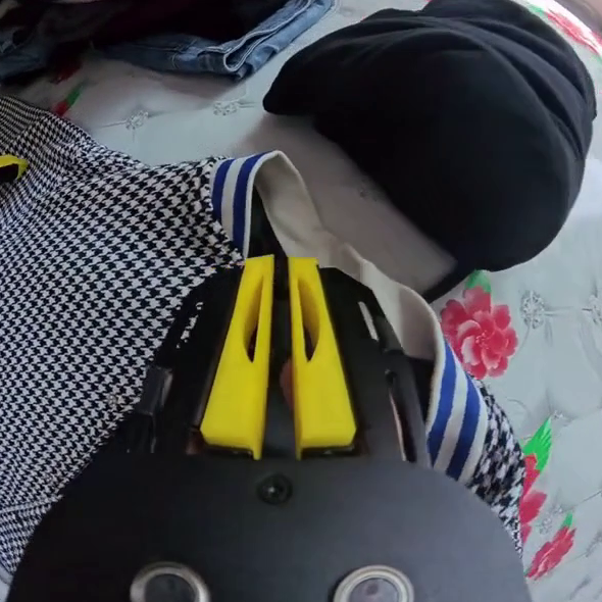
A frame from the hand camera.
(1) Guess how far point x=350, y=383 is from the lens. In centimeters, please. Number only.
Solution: 7.5
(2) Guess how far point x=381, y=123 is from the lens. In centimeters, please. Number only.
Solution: 19.2
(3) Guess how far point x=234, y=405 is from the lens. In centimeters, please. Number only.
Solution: 6.7
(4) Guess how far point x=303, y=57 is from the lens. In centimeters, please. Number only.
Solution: 19.9
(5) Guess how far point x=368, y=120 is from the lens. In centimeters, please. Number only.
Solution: 19.8
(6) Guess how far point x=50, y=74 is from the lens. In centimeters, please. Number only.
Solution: 26.7
